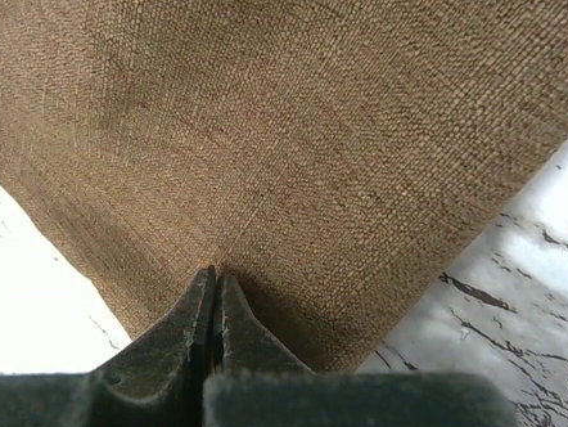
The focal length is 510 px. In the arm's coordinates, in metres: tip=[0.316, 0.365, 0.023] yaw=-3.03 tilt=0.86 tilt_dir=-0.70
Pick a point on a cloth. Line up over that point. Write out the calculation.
Cloth: pixel (300, 99)
Spot straight below the gripper: (224, 283)
Error right in the image ≈ 0.027 m
Error up in the image ≈ 0.053 m
Image right, in the arm's axes = (cos(yaw), sin(yaw)) = (cos(-3.03), sin(-3.03)) = (-0.994, -0.111)
Image up, in the arm's axes = (-sin(yaw), cos(yaw)) = (0.111, -0.994)
Move = error right · image right + error up · image up = 0.027 · (-0.994, -0.111) + 0.053 · (0.111, -0.994) = (-0.021, -0.056) m
Target = tip + move = (0.316, 0.365) + (-0.021, -0.056) = (0.295, 0.309) m
Length of the move = √((-0.021)² + (-0.056)²) = 0.060 m
Already lined up (within 0.02 m)? 0.060 ≥ 0.02, so no
